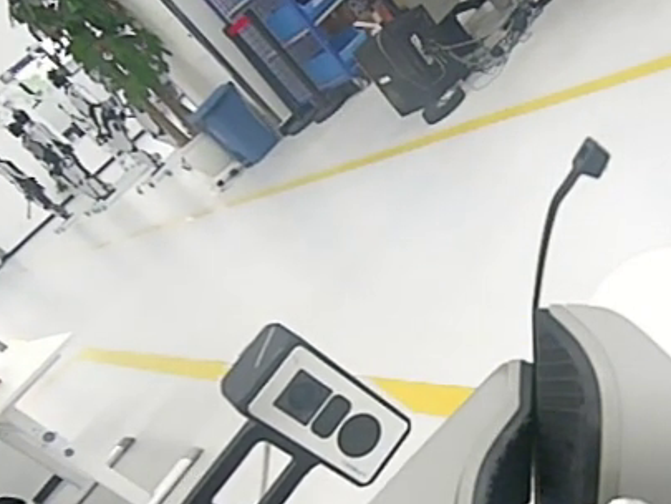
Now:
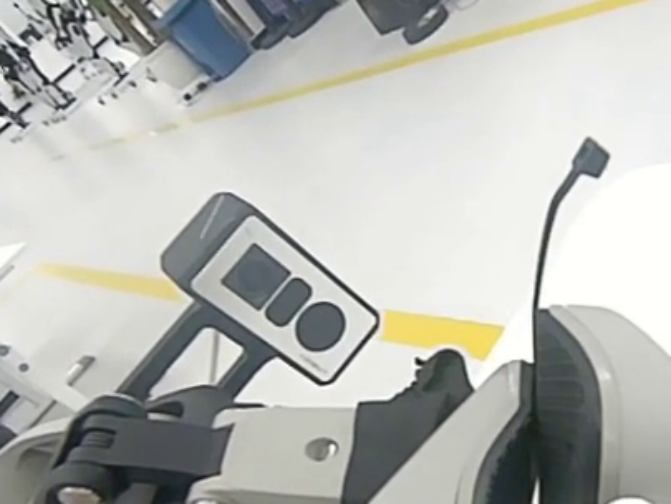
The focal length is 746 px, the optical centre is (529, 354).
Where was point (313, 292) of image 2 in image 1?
[353, 406]
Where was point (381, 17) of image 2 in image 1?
[401, 99]
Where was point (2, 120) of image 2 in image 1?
[46, 212]
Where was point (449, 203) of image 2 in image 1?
[472, 274]
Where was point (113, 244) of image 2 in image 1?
[152, 327]
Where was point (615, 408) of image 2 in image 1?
moved
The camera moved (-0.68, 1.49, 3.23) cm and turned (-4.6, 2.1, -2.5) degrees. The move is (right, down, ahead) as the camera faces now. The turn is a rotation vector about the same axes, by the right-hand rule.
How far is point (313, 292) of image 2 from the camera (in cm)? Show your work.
In image 1: (353, 406)
Lens distortion: small
Corrected for the turn = (353, 406) rotated by (4.6, -2.1, 2.5) degrees = (323, 338)
Shift in y = 338 - 292 = 46 px
Pixels from centre = 338 - 354 = -16 px
Depth = (focal length * move down - pixels from centre * move ahead) / shift = (746 * 1.49 - (-16) * 3.23) / 46 = (1111.54 - (-51.68)) / 46 = 1163.22 / 46 = 25.3 cm
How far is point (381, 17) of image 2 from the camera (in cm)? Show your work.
In image 1: (401, 99)
Lens distortion: small
Corrected for the turn = (401, 99) rotated by (4.6, -2.1, 2.5) degrees = (381, 22)
Shift in y = 22 - 17 = 5 px, too small to triangulate
Depth by eye: about 371.8 cm
